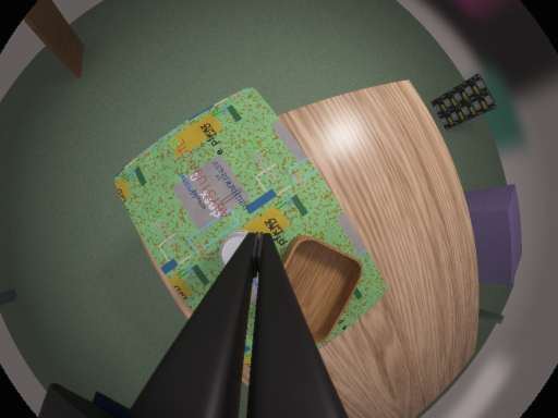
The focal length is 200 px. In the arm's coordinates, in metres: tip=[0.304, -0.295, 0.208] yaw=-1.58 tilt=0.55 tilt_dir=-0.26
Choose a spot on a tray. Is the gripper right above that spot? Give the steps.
Tray: pixel (320, 282)
Where the gripper would land: (250, 228)
Error right in the image ≈ 0.148 m
Error up in the image ≈ -0.113 m
Image right, in the arm's axes = (cos(yaw), sin(yaw)) = (cos(-1.58), sin(-1.58)) = (-0.009, -1.000)
Image up, in the arm's axes = (-sin(yaw), cos(yaw)) = (1.000, -0.009)
Move = error right × image right + error up × image up = 0.148 × (-0.009, -1.000) + (-0.113) × (1.000, -0.009) = (-0.114, -0.147) m
Target = tip + move = (0.304, -0.295) + (-0.114, -0.147) = (0.190, -0.442) m
Length of the move = √((-0.114)² + (-0.147)²) = 0.186 m
Lined up (within 0.02 m)? 0.186 ≥ 0.02, so no
